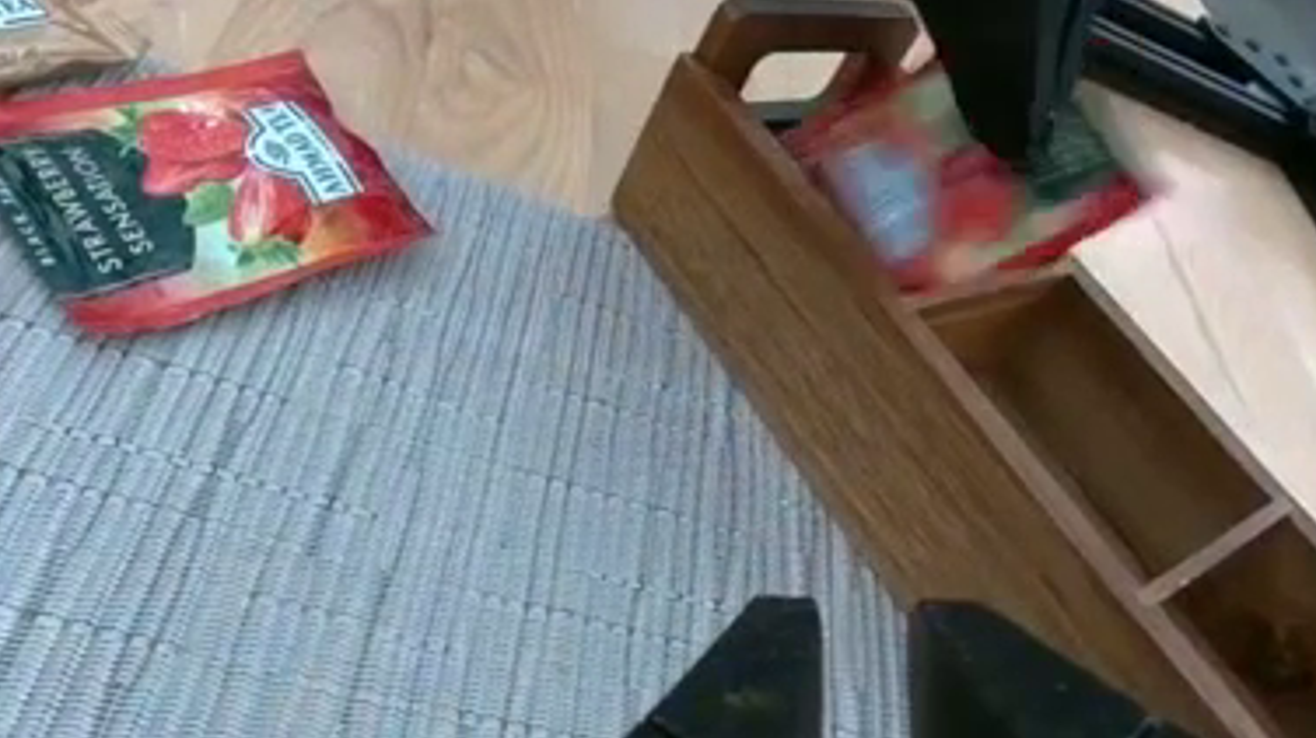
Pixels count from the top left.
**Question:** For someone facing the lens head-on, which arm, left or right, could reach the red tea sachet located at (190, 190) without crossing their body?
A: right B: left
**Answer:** A: right

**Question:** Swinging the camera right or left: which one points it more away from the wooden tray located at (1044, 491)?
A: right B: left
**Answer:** B: left

